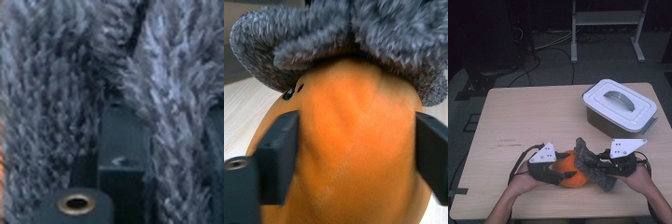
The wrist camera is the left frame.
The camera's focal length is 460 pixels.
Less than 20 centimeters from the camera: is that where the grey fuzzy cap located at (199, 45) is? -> yes
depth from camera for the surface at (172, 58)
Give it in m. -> Maybe 0.083 meters.
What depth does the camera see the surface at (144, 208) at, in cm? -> Close to 7.4 centimeters.
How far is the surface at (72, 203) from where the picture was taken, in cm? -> About 6.9 centimeters.
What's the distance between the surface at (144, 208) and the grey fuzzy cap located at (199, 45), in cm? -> Around 3.1 centimeters, point to point.
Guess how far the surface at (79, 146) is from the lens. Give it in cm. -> It's about 9.1 centimeters away.
